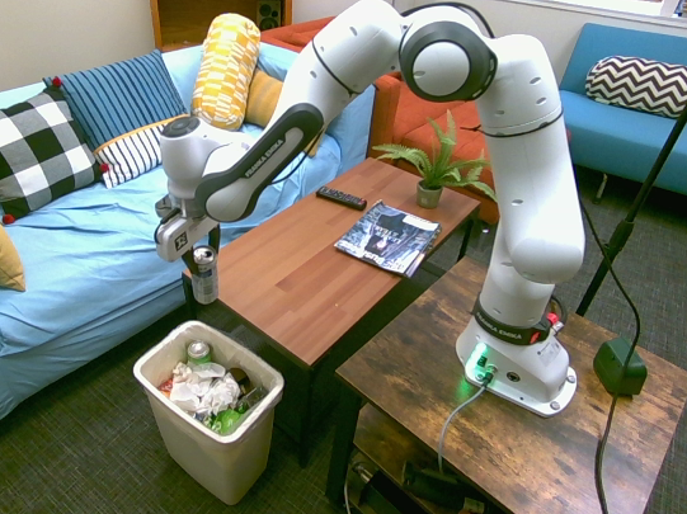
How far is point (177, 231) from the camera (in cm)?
94.1
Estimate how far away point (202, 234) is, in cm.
101.4
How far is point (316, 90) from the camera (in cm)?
74.8
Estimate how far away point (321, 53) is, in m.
0.73
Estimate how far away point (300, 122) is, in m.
0.75
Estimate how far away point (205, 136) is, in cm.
86.2
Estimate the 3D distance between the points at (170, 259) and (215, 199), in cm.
21.1
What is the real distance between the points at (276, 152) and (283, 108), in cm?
6.8
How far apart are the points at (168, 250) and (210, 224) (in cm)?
11.5
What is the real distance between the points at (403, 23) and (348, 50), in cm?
8.4
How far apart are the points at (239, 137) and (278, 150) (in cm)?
14.4
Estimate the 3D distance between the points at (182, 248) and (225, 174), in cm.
23.8
